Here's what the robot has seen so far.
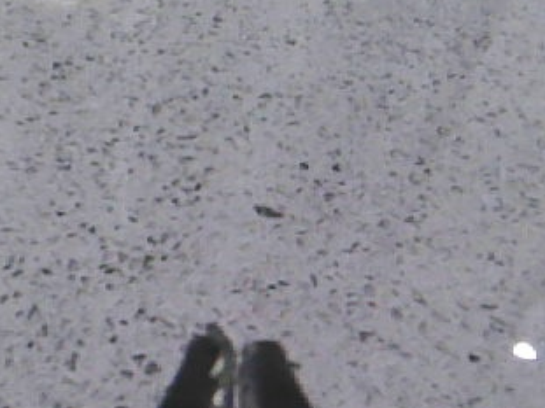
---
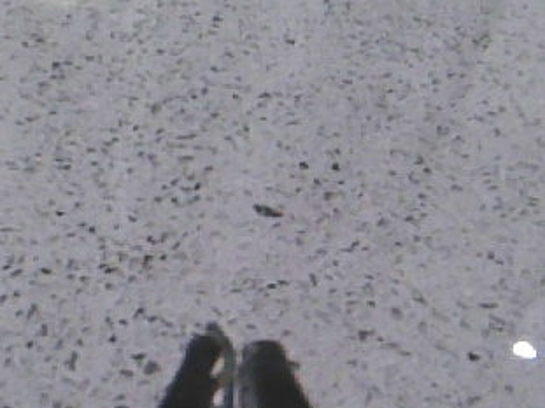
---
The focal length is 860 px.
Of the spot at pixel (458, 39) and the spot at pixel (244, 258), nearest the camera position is the spot at pixel (244, 258).
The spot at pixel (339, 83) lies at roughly 22 centimeters from the camera.
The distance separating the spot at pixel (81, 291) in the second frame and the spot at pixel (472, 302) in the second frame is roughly 8 centimeters.
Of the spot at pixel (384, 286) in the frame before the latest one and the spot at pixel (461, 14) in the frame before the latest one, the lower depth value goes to the spot at pixel (384, 286) in the frame before the latest one.
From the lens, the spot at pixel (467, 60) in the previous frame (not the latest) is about 24 centimeters away.
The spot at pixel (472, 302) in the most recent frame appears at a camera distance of 18 centimeters.
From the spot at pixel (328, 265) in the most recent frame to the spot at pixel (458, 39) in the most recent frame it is 10 centimeters.
